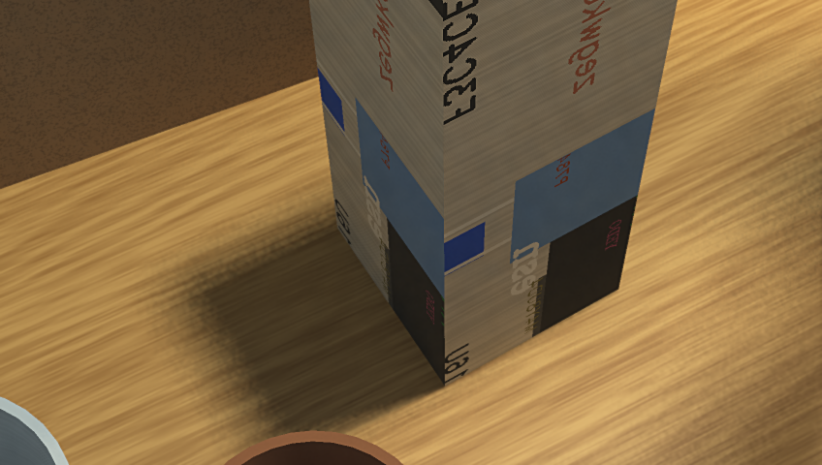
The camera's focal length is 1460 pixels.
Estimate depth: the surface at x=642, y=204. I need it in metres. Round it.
0.52 metres.
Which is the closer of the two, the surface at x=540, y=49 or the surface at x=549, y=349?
The surface at x=540, y=49.
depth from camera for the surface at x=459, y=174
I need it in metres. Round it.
0.38 metres.
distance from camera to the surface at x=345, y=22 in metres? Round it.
0.39 metres.
